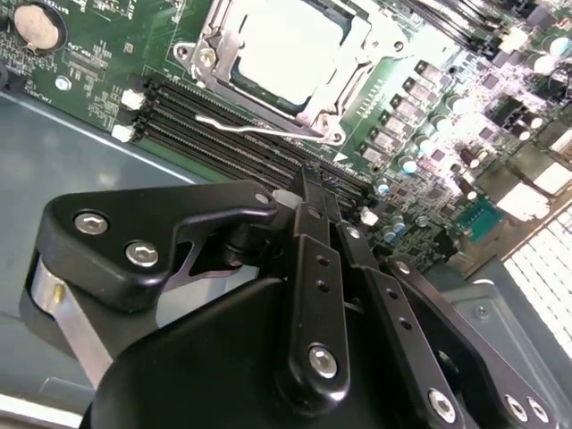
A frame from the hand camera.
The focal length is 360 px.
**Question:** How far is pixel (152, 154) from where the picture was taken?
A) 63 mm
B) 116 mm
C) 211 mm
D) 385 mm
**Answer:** C

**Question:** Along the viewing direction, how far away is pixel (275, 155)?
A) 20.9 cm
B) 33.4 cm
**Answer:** A

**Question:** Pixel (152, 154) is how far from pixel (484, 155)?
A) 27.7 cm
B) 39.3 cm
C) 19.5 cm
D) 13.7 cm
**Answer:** C

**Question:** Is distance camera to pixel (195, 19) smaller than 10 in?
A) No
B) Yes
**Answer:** B

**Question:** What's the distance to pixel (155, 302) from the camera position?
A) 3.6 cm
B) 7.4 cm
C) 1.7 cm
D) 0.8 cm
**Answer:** B

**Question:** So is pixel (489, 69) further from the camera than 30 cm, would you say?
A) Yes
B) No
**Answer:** B

